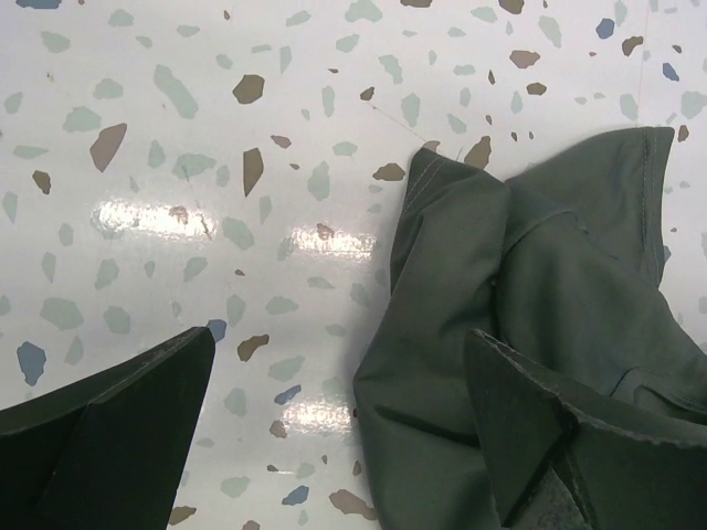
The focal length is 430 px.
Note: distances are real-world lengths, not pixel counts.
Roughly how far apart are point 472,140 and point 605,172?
0.303ft

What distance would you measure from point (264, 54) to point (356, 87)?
0.054m

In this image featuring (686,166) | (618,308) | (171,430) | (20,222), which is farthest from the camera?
(686,166)

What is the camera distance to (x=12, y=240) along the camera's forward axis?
21.3cm

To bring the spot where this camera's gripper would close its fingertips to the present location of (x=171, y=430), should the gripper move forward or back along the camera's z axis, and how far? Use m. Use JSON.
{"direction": "back", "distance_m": 0.034}

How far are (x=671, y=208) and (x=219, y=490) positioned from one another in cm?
33.8

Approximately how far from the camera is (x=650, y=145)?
0.890ft

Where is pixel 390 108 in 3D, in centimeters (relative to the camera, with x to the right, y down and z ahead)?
(1.8, -9.4, 25.3)

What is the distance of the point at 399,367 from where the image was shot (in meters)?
0.225

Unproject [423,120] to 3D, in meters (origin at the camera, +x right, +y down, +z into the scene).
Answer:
(0.038, -0.088, 0.257)

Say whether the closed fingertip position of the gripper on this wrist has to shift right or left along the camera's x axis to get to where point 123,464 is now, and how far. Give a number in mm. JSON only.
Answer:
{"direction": "left", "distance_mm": 43}

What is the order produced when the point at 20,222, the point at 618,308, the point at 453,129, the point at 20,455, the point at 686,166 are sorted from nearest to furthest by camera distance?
the point at 20,455 < the point at 20,222 < the point at 618,308 < the point at 453,129 < the point at 686,166

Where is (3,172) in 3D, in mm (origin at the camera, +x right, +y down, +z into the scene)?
(-178, -48, 213)

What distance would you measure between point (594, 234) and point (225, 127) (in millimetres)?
238

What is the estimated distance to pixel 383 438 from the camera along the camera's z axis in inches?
8.89

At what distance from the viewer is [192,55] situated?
23.1 centimetres

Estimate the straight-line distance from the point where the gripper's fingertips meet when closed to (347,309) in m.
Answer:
0.099

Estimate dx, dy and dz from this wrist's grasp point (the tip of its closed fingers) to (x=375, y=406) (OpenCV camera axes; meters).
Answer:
(0.016, 0.048, 0.079)

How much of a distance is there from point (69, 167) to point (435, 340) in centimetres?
20.7

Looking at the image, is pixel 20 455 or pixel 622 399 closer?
pixel 20 455

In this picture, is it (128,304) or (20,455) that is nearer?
(20,455)

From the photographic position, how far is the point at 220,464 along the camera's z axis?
0.232 metres

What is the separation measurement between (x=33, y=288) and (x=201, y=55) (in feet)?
0.491

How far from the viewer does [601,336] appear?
232 millimetres

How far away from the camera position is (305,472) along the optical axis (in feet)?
0.792

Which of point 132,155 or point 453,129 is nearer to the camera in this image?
point 132,155

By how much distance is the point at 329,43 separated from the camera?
9.70 inches
